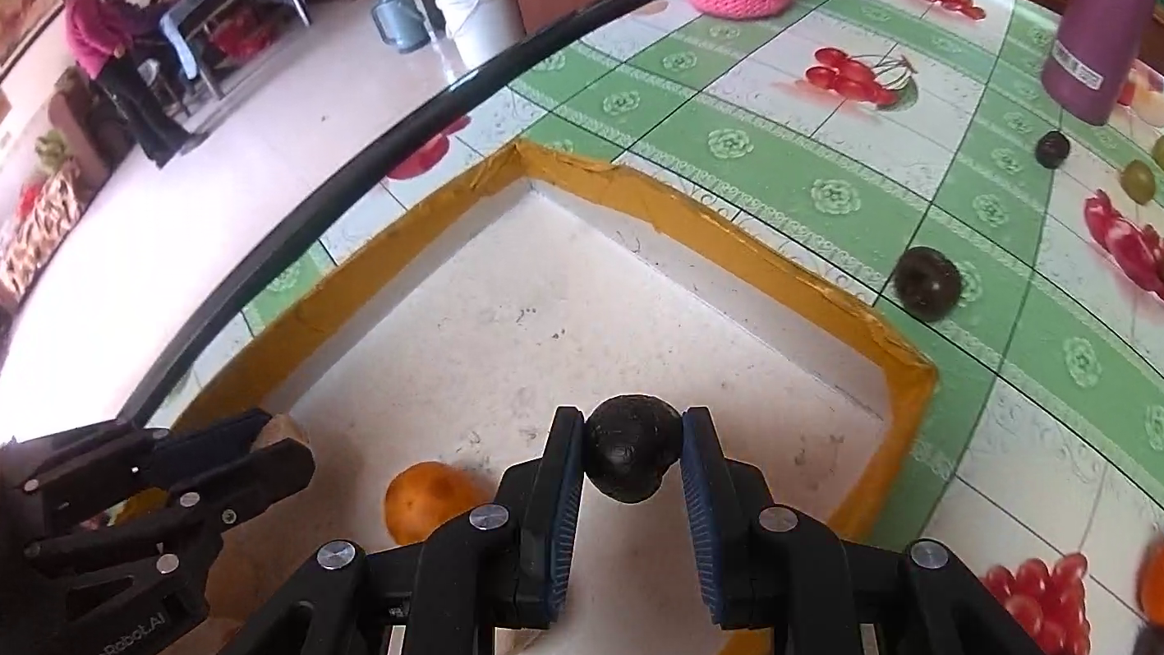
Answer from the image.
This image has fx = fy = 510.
Prompt: how wide would u say the dark round fruit near (631,434) is
Use mm. Return JSON.
Response: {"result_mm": 22}

